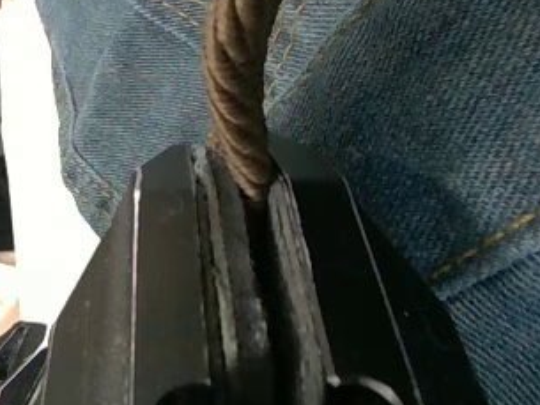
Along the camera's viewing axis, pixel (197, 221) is 7 cm out.
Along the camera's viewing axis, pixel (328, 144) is 11 cm out.
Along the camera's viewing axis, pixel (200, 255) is 7 cm out.
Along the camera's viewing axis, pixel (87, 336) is 6 cm out.
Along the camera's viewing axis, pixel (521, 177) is 9 cm out.
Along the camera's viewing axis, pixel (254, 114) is 8 cm out.
